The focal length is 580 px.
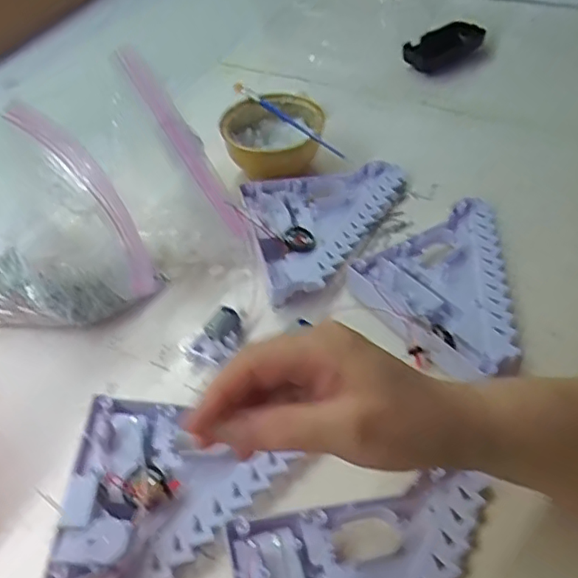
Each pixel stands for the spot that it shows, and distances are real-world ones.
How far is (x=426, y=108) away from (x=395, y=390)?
0.517 meters

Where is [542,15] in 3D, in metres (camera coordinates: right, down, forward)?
(0.287, -0.310, 0.652)

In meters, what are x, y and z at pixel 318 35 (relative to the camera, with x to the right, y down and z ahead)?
(0.039, -0.340, 0.770)

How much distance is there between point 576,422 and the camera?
27.6cm

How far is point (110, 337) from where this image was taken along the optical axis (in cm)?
45.5

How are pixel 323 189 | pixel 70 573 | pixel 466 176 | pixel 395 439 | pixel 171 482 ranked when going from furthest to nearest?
pixel 466 176 > pixel 323 189 > pixel 171 482 > pixel 70 573 > pixel 395 439

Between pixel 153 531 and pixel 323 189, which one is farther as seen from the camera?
pixel 323 189

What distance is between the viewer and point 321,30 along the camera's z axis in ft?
2.530

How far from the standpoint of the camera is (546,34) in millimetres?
668

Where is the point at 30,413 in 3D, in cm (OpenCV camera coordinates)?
(-18.6, 9.0, 41.5)

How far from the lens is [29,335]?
0.461 metres

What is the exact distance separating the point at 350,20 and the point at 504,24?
208 millimetres

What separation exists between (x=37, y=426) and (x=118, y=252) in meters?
0.136

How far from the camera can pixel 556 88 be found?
728 millimetres

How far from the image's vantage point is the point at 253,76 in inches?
28.12

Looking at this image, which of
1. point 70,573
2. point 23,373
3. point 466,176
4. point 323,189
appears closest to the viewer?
point 70,573

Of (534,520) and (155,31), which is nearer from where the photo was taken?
(534,520)

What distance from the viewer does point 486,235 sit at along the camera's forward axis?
487 millimetres

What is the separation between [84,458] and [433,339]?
0.792 feet

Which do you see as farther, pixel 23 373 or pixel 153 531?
pixel 23 373

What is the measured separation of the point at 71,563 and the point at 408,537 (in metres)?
0.187

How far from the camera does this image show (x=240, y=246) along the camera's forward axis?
48.6 cm
